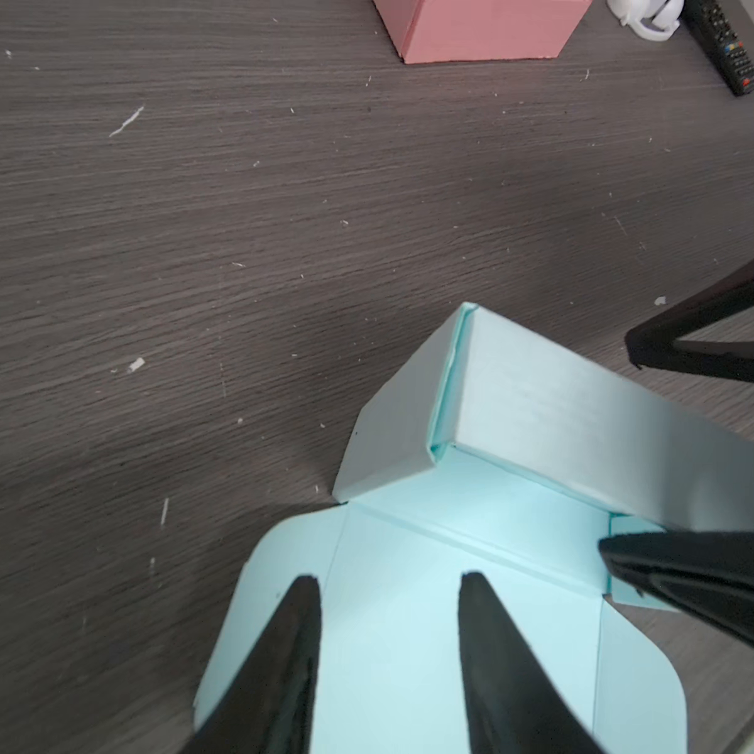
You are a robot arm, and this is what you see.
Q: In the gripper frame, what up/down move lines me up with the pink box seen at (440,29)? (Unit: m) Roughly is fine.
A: 0.14 m up
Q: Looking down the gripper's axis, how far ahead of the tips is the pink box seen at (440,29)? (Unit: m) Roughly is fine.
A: 0.27 m
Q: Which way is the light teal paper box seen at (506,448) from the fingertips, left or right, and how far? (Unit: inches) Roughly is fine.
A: 1 in to the right
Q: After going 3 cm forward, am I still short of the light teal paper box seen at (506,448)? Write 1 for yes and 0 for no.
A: 0
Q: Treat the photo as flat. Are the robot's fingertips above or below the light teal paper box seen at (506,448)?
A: below
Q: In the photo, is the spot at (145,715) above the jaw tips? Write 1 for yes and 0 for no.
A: 0
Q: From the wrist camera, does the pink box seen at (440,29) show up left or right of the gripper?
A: right
